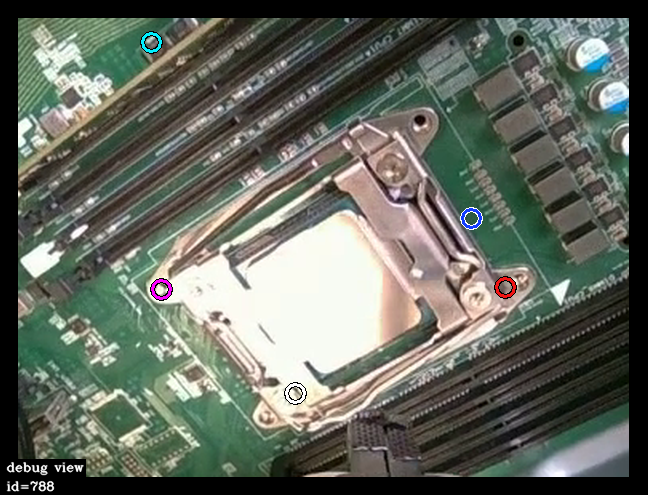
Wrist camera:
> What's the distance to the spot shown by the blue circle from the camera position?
Roughly 18.1cm.
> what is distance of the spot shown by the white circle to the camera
20.0cm, roughly.
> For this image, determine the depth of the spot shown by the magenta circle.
Depth: 19.9cm.
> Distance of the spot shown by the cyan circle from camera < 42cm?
yes
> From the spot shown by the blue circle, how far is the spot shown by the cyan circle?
It's about 10.1cm.
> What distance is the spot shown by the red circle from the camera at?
18.7cm.
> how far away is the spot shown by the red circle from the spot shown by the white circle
Roughly 7.3cm in a straight line.
